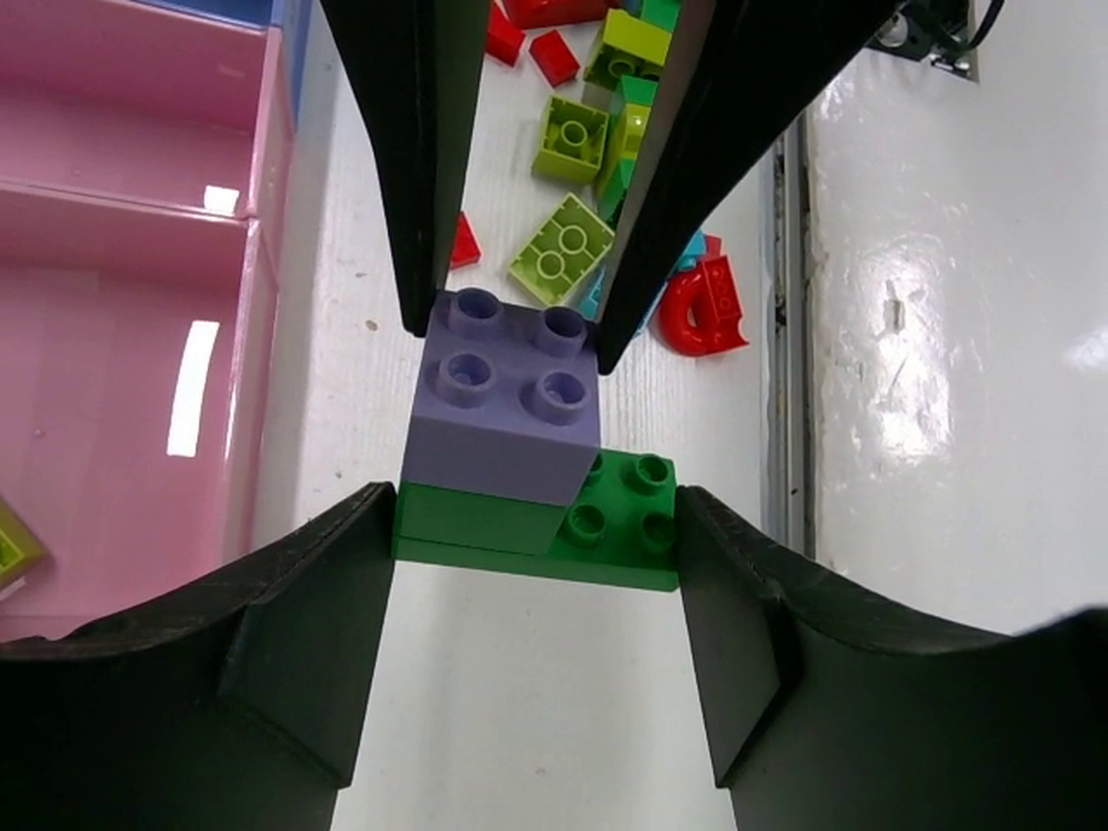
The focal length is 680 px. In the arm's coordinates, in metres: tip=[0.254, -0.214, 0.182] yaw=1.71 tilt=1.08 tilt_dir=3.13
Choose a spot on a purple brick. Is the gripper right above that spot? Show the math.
Purple brick: pixel (506, 411)
Going straight down, the gripper lands at: (532, 498)
Gap right in the picture ≈ -0.013 m
Gap up in the picture ≈ 0.012 m
Picture right, in the arm's axes = (cos(yaw), sin(yaw)) = (cos(1.71), sin(1.71)) = (-0.139, 0.990)
Picture up, in the arm's axes = (-sin(yaw), cos(yaw)) = (-0.990, -0.139)
Move = gap right × picture right + gap up × picture up = -0.013 × (-0.139, 0.990) + 0.012 × (-0.990, -0.139) = (-0.010, -0.015) m
New position = tip + move = (0.254, -0.214) + (-0.010, -0.015) = (0.244, -0.229) m
Length of the move = √((-0.010)² + (-0.015)²) = 0.018 m
Lined up (within 0.02 m)? 0.018 < 0.02, so yes
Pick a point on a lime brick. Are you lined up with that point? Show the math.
Lime brick: pixel (575, 128)
Going straight down, the gripper lands at: (532, 498)
Gap right in the picture ≈ 0.055 m
Gap up in the picture ≈ 0.192 m
Picture right, in the arm's axes = (cos(yaw), sin(yaw)) = (cos(1.71), sin(1.71)) = (-0.139, 0.990)
Picture up, in the arm's axes = (-sin(yaw), cos(yaw)) = (-0.990, -0.139)
Move = gap right × picture right + gap up × picture up = 0.055 × (-0.139, 0.990) + 0.192 × (-0.990, -0.139) = (-0.198, 0.028) m
New position = tip + move = (0.254, -0.214) + (-0.198, 0.028) = (0.056, -0.186) m
Length of the move = √((-0.198)² + 0.028²) = 0.200 m
Lined up (within 0.02 m)? 0.200 ≥ 0.02, so no
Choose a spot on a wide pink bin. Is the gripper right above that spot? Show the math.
Wide pink bin: pixel (148, 122)
Going straight down, the gripper lands at: (532, 498)
Gap right in the picture ≈ -0.137 m
Gap up in the picture ≈ 0.173 m
Picture right, in the arm's axes = (cos(yaw), sin(yaw)) = (cos(1.71), sin(1.71)) = (-0.139, 0.990)
Picture up, in the arm's axes = (-sin(yaw), cos(yaw)) = (-0.990, -0.139)
Move = gap right × picture right + gap up × picture up = -0.137 × (-0.139, 0.990) + 0.173 × (-0.990, -0.139) = (-0.152, -0.160) m
New position = tip + move = (0.254, -0.214) + (-0.152, -0.160) = (0.102, -0.374) m
Length of the move = √((-0.152)² + (-0.160)²) = 0.221 m
Lined up (within 0.02 m)? 0.221 ≥ 0.02, so no
